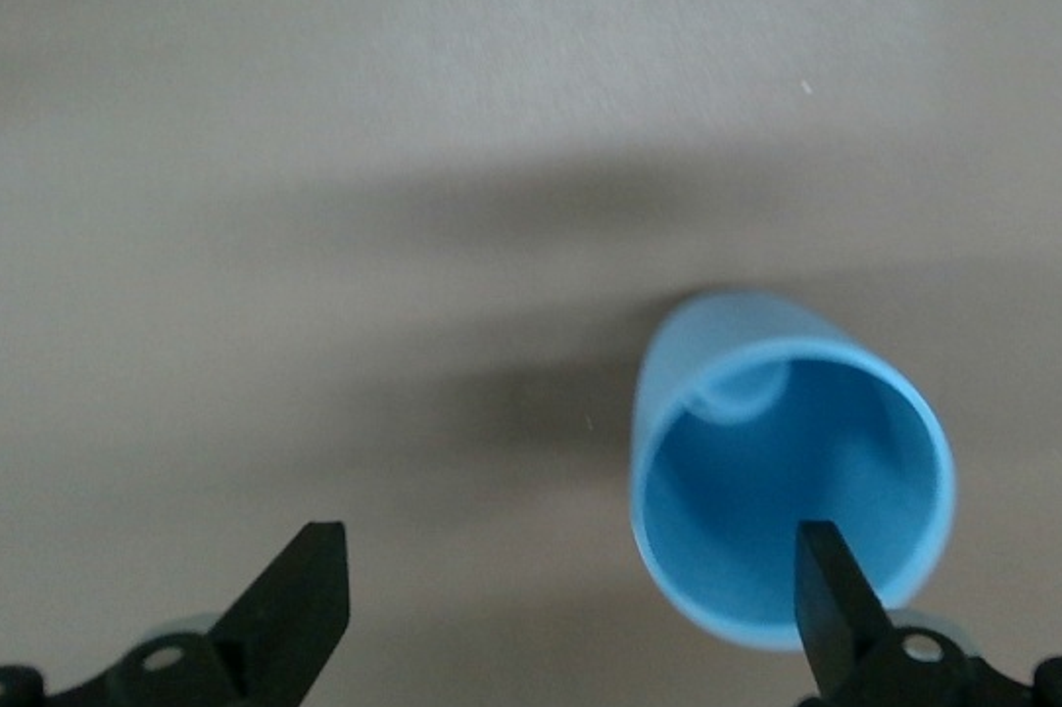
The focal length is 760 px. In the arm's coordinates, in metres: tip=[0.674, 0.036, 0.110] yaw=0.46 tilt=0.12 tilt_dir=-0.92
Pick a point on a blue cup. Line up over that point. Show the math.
Blue cup: at (774, 424)
Going straight down, the gripper lands at: (585, 352)
Gap right in the image ~ 0.069 m
Gap up in the image ~ -0.029 m
Image right, in the arm's axes = (cos(yaw), sin(yaw)) = (cos(0.46), sin(0.46)) = (0.896, 0.444)
Image up, in the arm's axes = (-sin(yaw), cos(yaw)) = (-0.444, 0.896)
Move = gap right * image right + gap up * image up = 0.069 * (0.896, 0.444) + (-0.029) * (-0.444, 0.896) = (0.075, 0.005) m
New position = tip + move = (0.674, 0.036) + (0.075, 0.005) = (0.749, 0.041) m
Length of the move = sqrt(0.075**2 + 0.005**2) = 0.075 m
Lined up already (within 0.02 m)? 0.075 >= 0.02, so no
